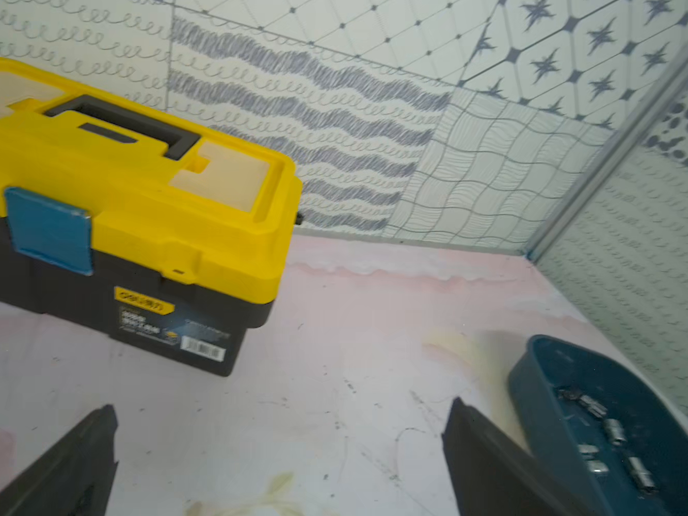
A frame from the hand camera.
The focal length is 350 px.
Which of the surface at x=239, y=197 and the surface at x=122, y=93 is at the greater distance from the camera?

the surface at x=122, y=93

Which of the surface at x=520, y=260 and the surface at x=170, y=238 is at the greater distance from the camera?

the surface at x=520, y=260

Which of the surface at x=507, y=337 and the surface at x=464, y=20 is at the greater distance from the camera?

the surface at x=507, y=337

Looking at this photo, what's the depth of the surface at x=309, y=270?

20.8 inches

